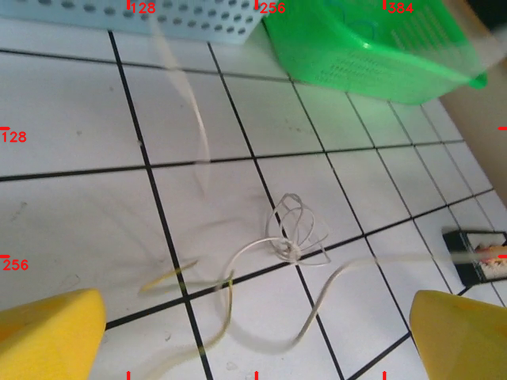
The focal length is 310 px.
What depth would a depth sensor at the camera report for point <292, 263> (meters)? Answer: Somewhere near 0.264 m.
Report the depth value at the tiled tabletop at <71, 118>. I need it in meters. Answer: Approximately 0.222 m.
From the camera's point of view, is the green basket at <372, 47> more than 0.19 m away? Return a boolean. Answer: True
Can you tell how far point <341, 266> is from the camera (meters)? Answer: Looks like 0.290 m.
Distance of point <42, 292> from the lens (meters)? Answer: Somewhere near 0.171 m.
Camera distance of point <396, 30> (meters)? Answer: Estimated at 0.576 m.
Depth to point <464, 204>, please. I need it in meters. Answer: Close to 0.469 m.
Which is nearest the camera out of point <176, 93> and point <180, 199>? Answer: point <180, 199>
